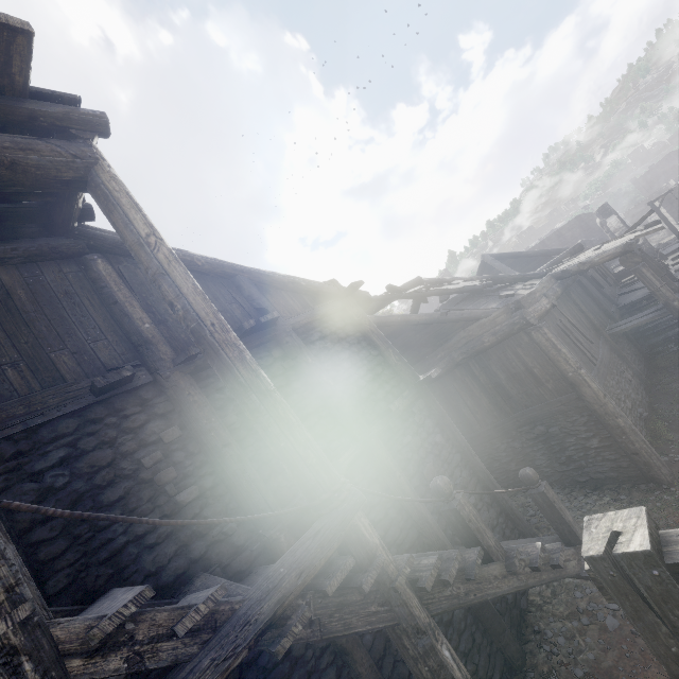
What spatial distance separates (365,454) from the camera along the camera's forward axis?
6602 mm

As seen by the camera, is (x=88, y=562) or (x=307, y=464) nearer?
(x=307, y=464)

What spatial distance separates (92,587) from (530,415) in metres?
10.3

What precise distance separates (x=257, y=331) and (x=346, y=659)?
17.2 ft

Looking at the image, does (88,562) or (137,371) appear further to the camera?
(137,371)

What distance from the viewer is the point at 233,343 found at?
3.71 meters

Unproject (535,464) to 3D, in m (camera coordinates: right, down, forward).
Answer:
(5.84, 3.72, 10.12)

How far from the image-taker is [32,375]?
4426 millimetres

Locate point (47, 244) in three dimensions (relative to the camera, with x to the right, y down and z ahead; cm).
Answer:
(-454, -147, 527)

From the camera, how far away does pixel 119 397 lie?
4.86m

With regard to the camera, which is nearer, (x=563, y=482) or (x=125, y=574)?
(x=125, y=574)

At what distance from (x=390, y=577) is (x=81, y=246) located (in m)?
6.52

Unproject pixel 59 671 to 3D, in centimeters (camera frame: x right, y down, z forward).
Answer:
(-160, 190, 195)

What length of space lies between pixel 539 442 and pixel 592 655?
5048mm

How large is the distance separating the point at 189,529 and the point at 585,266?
14.3m

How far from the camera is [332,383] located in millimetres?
6953

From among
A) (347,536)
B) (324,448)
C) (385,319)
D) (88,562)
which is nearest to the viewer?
(347,536)

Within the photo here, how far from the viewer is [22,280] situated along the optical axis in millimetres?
4930

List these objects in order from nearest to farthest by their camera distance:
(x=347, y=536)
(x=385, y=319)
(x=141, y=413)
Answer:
(x=347, y=536), (x=141, y=413), (x=385, y=319)

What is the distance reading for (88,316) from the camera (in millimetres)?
5195

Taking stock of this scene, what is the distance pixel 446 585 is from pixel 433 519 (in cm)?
315

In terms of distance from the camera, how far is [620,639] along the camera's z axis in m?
5.69

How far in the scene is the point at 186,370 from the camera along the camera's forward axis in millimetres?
5496
